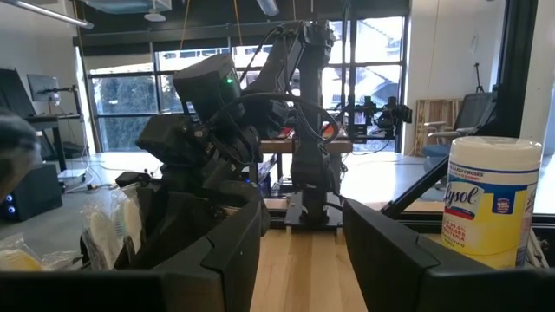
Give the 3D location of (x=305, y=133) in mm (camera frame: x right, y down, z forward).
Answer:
(53, -51, 563)

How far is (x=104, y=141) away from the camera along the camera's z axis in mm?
5164

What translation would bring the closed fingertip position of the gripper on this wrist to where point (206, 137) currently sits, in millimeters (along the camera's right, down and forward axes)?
(-80, -40, 160)

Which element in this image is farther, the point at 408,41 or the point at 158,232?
the point at 408,41

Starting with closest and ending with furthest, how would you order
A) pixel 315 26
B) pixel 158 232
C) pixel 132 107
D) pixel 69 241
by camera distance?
pixel 158 232 → pixel 315 26 → pixel 69 241 → pixel 132 107

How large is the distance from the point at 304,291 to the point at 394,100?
1.823m

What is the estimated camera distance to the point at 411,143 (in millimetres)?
4784

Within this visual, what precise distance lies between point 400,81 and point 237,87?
4.839 metres

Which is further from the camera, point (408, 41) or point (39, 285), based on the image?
point (408, 41)

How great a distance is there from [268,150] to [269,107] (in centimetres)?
153.0

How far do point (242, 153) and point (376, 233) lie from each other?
255 mm

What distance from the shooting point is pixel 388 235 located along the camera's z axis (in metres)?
0.074

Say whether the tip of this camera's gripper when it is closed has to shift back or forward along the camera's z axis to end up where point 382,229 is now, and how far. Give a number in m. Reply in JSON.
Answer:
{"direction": "back", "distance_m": 0.031}

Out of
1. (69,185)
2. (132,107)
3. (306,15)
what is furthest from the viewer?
(132,107)

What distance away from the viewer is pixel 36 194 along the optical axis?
9.556ft

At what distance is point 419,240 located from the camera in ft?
0.236

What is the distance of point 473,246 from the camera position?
40.1 centimetres

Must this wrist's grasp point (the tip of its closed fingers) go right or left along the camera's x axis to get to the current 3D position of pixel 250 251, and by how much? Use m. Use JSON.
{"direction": "left", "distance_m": 0.019}

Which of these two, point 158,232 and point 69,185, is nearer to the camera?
point 158,232

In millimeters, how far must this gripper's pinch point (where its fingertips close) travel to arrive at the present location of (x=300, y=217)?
532

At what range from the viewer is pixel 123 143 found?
514.0 centimetres

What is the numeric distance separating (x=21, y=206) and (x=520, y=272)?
3820mm

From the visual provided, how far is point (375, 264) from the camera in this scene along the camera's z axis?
0.259ft

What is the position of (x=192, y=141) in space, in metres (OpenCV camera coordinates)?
(-0.080, -0.016, 0.259)

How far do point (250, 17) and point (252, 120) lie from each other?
4684 mm

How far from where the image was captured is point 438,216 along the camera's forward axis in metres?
0.615

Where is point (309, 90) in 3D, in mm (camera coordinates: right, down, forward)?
(58, -133, 550)
